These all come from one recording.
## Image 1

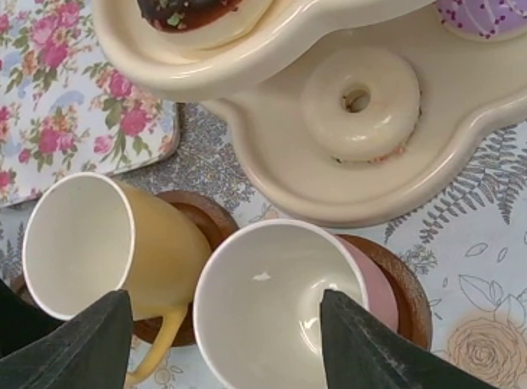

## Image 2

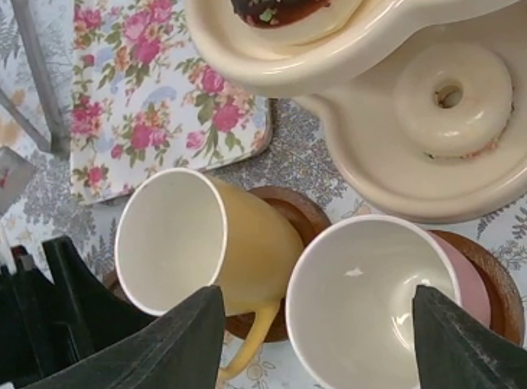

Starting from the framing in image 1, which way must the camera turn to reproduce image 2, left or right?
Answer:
left
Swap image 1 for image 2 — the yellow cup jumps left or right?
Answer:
right
